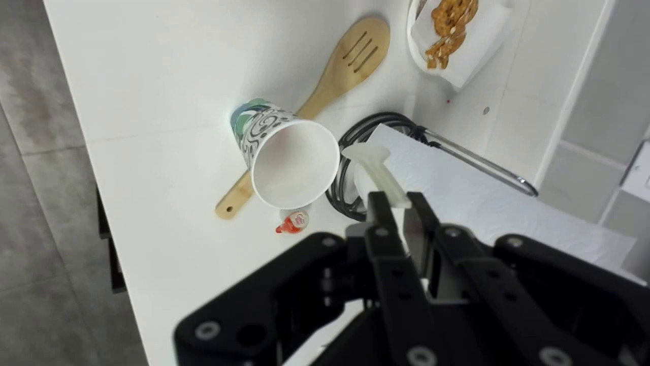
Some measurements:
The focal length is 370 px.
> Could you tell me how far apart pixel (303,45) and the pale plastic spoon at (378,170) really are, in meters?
0.263 meters
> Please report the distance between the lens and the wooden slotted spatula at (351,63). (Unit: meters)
Its depth is about 0.435 meters.
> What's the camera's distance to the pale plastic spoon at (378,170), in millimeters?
185 millimeters from the camera.
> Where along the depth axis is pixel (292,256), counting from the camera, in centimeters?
Depth: 11.3 centimeters.
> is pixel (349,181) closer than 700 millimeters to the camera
Yes
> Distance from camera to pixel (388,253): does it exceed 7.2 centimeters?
Yes
